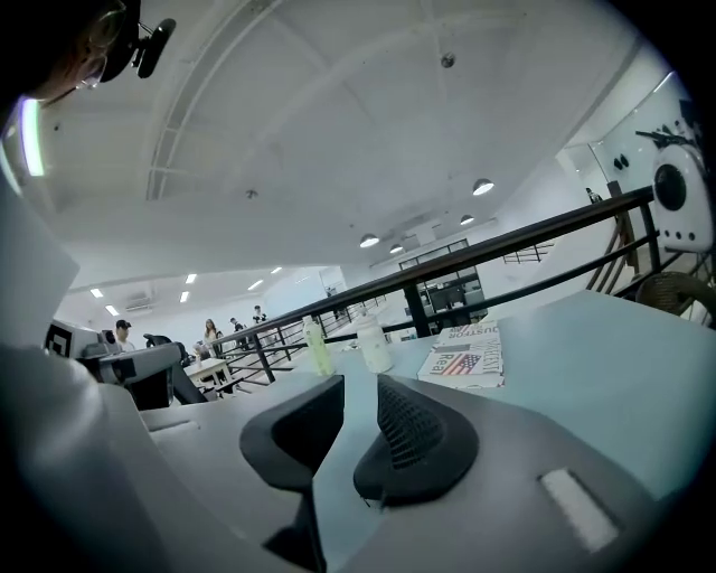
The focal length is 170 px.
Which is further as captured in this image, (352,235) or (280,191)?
(352,235)

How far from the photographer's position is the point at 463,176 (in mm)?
3809

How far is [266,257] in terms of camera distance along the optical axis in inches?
140.62

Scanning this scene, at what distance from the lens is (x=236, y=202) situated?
8.802ft

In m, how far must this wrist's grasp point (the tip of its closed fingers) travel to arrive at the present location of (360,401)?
0.318

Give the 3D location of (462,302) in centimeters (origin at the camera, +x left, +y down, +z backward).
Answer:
(-501.7, 55.8, -730.7)

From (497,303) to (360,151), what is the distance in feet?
11.747

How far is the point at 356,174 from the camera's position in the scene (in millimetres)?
3338

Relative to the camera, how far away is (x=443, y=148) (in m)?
2.929

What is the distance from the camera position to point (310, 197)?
356.7 centimetres

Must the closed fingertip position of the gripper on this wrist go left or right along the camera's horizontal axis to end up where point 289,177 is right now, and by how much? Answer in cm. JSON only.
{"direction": "left", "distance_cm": 132.9}

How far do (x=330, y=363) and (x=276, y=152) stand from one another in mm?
3268

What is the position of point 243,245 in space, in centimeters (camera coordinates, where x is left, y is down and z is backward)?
(236.4, -94.1, -303.8)

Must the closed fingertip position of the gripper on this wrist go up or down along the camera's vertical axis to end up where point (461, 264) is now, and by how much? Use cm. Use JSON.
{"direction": "up", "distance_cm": 15.7}

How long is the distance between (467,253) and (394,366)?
495 mm

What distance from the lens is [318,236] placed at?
4.896m

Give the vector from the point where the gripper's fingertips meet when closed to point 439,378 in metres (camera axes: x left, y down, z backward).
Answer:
(-0.169, 0.122, -0.189)

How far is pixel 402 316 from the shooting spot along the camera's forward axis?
777.8cm

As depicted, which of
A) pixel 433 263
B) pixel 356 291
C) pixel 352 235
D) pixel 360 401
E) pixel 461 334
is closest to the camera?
pixel 360 401

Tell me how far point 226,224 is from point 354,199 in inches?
122.00

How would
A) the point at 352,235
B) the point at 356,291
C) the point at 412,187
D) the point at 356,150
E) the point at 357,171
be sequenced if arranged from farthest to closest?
the point at 352,235, the point at 412,187, the point at 357,171, the point at 356,150, the point at 356,291

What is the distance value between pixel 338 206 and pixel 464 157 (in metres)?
3.577

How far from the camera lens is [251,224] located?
308.1 cm

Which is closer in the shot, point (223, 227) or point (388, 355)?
point (388, 355)

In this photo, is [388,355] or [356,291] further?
[356,291]

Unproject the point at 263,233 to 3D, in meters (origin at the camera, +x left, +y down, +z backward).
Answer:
(2.093, -1.284, -3.357)

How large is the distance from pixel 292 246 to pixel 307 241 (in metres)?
0.735
